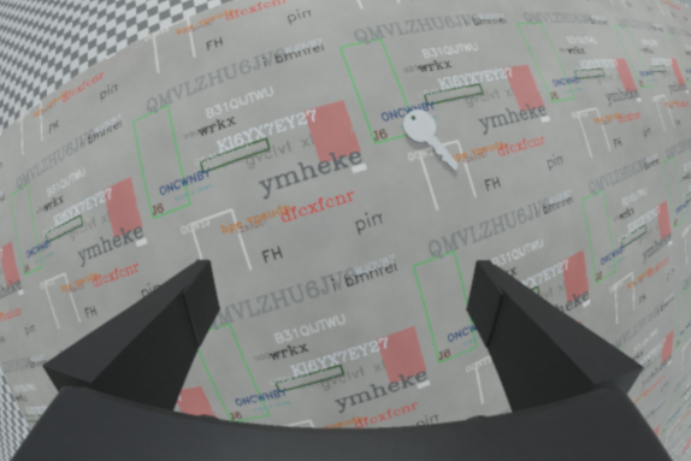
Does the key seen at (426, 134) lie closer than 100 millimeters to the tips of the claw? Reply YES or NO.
NO.
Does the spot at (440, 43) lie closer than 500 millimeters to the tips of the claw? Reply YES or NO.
YES.
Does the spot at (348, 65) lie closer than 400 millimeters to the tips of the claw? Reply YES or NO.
YES.
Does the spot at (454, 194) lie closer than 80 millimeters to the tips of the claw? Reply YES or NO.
NO.
